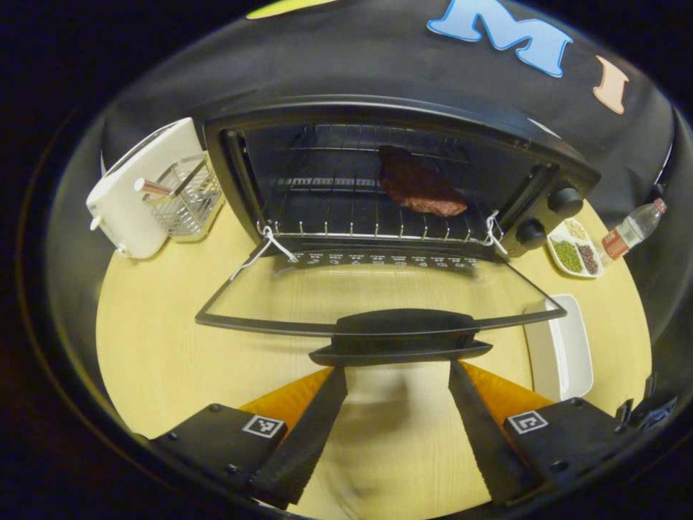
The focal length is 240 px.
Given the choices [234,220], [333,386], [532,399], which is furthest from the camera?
[234,220]

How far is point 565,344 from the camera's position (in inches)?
6.29

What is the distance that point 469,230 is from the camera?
0.218 meters

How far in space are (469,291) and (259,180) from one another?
0.253 meters

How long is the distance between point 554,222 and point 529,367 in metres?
0.191

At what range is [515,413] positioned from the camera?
5.8cm

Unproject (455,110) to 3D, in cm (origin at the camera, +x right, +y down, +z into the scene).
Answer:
(6.4, -11.3, 10.8)

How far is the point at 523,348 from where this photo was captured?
0.600 ft

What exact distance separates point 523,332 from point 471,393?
0.173 metres

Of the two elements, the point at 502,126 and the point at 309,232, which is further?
the point at 309,232

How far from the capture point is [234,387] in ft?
0.581

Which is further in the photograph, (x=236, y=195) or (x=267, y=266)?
(x=267, y=266)

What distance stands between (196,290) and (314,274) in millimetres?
154

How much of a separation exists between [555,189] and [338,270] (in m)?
0.243

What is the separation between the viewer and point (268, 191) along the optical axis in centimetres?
21.3

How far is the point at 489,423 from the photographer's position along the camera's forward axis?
0.193 feet

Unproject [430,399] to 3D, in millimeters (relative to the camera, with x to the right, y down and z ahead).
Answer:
(72, 150, 169)

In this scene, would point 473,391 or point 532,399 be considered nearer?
point 532,399

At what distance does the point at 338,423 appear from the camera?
0.524 ft

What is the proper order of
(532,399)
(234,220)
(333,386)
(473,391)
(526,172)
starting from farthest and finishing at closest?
(234,220) > (526,172) > (333,386) > (473,391) > (532,399)

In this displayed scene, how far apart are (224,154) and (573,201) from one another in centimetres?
30.0

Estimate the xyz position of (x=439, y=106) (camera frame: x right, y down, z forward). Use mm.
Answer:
(53, -115, 109)

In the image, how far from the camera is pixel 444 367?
18.6 cm
